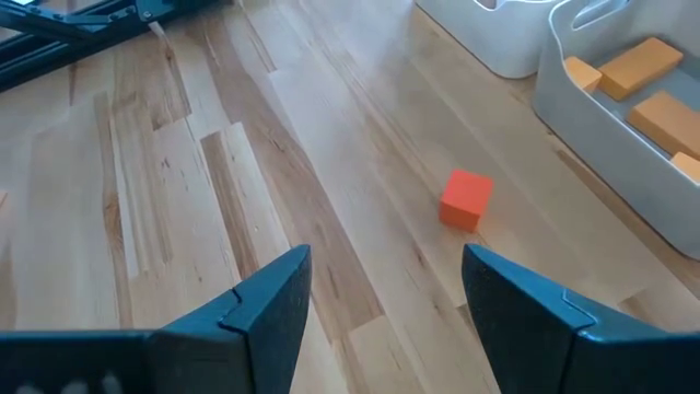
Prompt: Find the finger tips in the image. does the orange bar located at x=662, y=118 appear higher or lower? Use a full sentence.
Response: In the image, the orange bar located at x=662, y=118 appears higher than the finger tips.

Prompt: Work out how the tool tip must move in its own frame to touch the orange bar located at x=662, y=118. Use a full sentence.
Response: The move that takes the tool tip to the orange bar located at x=662, y=118, in its own frame, is 8.6 inches right, 0.7 inches up and 6.8 inches forward.

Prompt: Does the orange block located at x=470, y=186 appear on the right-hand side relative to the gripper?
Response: Yes

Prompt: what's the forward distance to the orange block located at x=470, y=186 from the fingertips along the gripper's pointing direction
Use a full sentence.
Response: Along the tool axis, the orange block located at x=470, y=186 sits beyond the tool tip by 5.5 inches.

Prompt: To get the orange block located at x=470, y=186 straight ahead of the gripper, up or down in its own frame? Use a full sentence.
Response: To aim directly at the orange block located at x=470, y=186, the end effector must shift, in its own frame, down.

